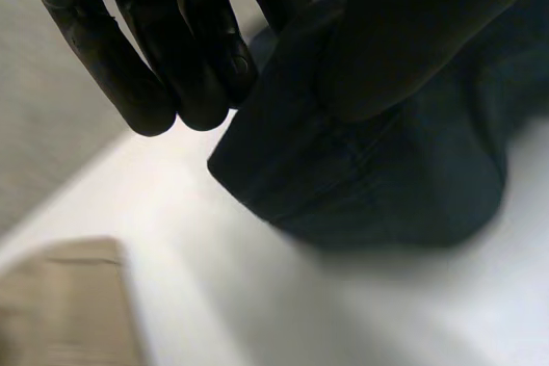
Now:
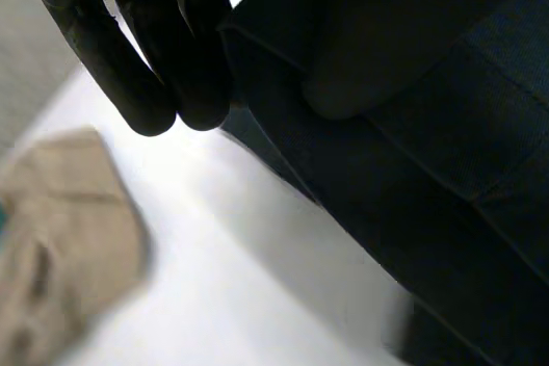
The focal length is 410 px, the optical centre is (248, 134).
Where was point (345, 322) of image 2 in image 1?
out of view
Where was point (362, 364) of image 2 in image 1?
out of view
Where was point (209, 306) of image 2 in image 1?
out of view
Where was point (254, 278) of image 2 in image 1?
out of view
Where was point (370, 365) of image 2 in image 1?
out of view
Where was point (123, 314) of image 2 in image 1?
out of view
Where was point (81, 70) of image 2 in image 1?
[116, 158]
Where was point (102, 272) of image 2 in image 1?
out of view
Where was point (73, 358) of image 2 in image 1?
out of view
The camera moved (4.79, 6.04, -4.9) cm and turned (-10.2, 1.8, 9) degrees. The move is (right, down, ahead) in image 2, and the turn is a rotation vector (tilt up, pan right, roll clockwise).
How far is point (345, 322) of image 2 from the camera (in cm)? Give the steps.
Same point in image 1: out of view, so can't triangulate
Depth by eye ≈ 20.3 cm
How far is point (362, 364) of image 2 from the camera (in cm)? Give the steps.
Same point in image 1: out of view, so can't triangulate
Depth by eye ≈ 18.9 cm
